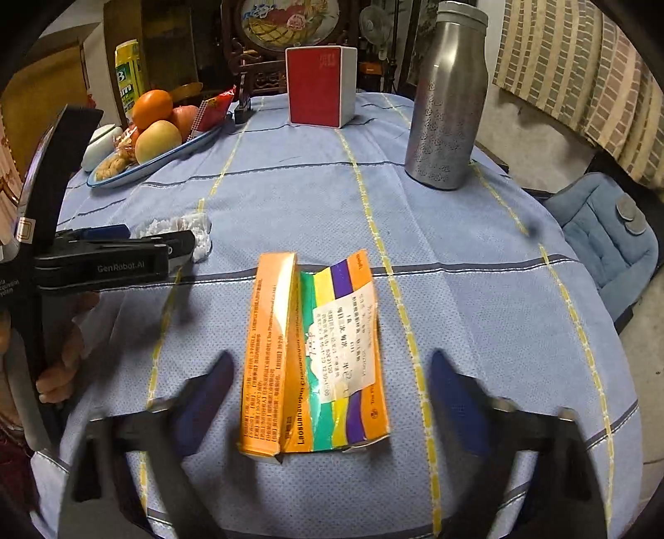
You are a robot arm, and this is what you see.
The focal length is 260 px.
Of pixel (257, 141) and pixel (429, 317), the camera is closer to pixel (429, 317).
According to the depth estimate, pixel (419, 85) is 187 mm from the camera.
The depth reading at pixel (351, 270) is 148 mm.
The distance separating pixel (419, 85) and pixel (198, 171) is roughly 280 mm.
